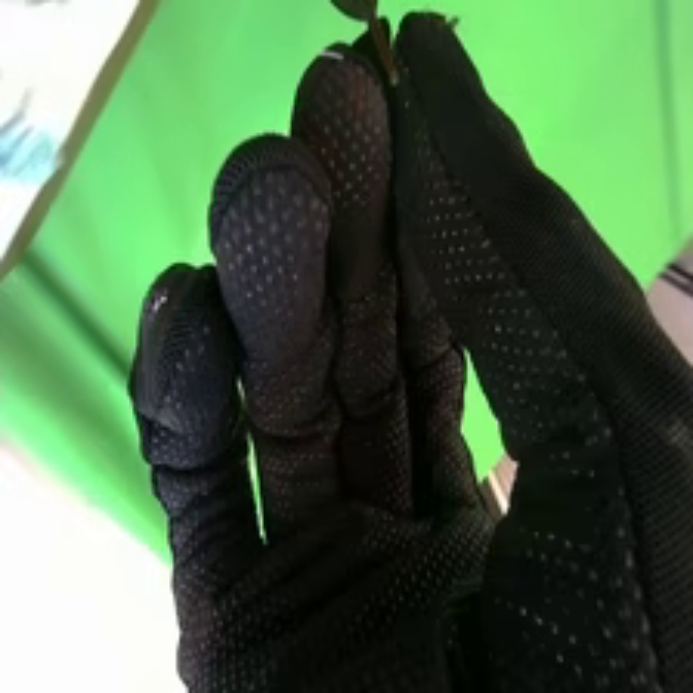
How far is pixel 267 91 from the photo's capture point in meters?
0.752

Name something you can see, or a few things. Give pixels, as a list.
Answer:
- thin stem (385, 51)
